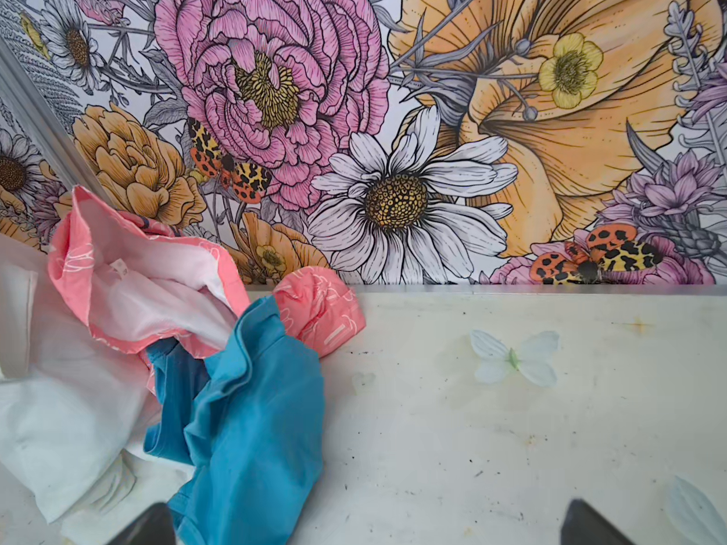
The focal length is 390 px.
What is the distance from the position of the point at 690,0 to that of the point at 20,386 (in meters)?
0.67

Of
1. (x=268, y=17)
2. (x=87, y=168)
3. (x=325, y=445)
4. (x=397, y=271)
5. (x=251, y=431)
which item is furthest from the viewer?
(x=87, y=168)

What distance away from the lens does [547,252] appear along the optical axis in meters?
0.54

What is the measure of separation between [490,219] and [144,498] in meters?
0.55

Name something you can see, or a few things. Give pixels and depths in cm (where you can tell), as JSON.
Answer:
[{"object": "coral-pink patterned cloth", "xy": [109, 268]}, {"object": "bright blue cloth", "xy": [254, 413], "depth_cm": 33.4}]

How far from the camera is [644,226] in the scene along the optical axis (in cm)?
47.7

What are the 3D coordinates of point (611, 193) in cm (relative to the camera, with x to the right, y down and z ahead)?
(29.6, -8.6, 47.1)

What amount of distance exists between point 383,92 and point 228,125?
0.26 meters

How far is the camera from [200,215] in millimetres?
758

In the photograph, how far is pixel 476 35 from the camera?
0.43m

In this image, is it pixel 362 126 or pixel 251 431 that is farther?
pixel 362 126

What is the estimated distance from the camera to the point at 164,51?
588 mm

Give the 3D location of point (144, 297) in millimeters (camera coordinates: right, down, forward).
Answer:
(-197, 22, 352)

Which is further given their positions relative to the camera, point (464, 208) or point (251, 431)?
point (464, 208)

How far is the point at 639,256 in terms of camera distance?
0.50m

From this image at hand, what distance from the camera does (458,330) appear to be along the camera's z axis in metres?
0.52

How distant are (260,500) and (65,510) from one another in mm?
224

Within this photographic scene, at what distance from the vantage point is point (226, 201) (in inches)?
27.98
